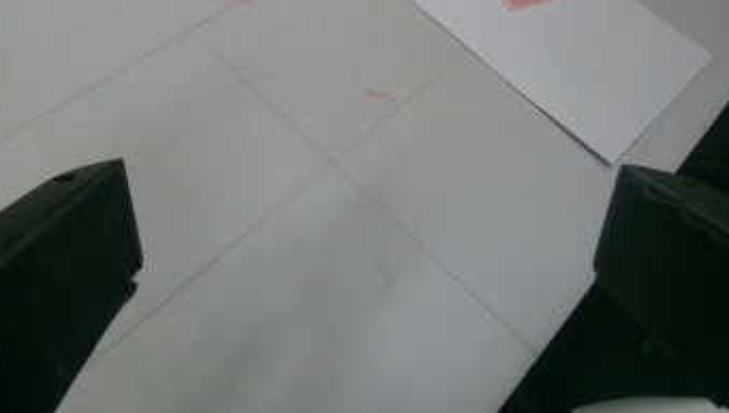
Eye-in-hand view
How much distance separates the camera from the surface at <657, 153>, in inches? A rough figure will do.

9 in

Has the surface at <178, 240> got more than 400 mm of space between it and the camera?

No

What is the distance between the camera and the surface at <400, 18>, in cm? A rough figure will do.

23 cm

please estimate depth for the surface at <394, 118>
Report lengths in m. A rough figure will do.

0.21 m

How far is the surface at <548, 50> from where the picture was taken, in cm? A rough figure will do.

24 cm

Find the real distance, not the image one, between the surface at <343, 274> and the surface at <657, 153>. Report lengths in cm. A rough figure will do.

16 cm

